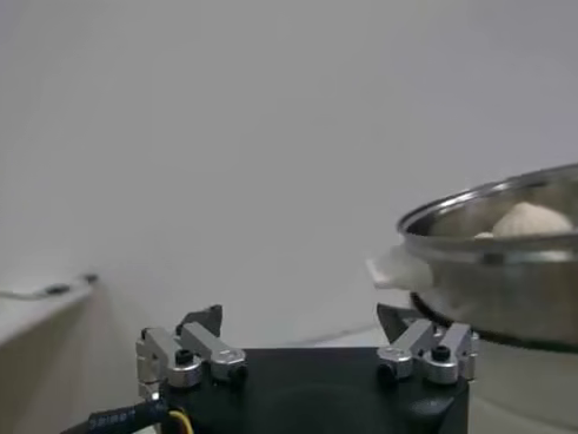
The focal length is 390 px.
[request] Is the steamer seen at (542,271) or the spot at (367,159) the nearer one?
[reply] The steamer seen at (542,271)
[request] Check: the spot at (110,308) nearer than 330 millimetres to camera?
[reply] No
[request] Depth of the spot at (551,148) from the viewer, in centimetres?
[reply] ~64.9 centimetres
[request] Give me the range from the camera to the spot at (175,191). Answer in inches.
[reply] ~26.4 inches
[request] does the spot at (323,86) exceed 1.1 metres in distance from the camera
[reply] No
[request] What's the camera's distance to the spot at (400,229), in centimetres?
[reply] ~35.0 centimetres
